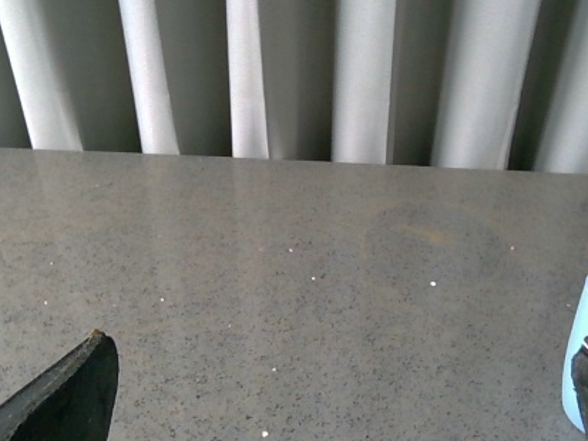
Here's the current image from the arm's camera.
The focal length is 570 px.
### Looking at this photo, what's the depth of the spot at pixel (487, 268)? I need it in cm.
Its depth is about 54.1 cm.

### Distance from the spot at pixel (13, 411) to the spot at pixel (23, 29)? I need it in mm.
Around 689 mm.

